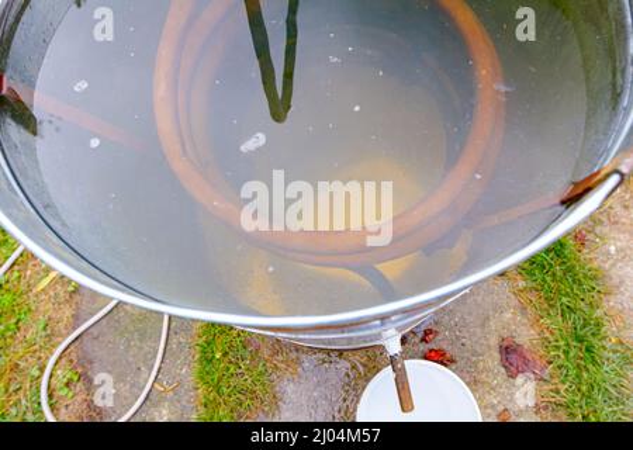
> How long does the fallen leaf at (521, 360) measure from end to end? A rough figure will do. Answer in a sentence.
The real-world length of the fallen leaf at (521, 360) comes to approximately 0.1 meters.
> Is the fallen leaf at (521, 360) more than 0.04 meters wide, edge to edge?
Yes.
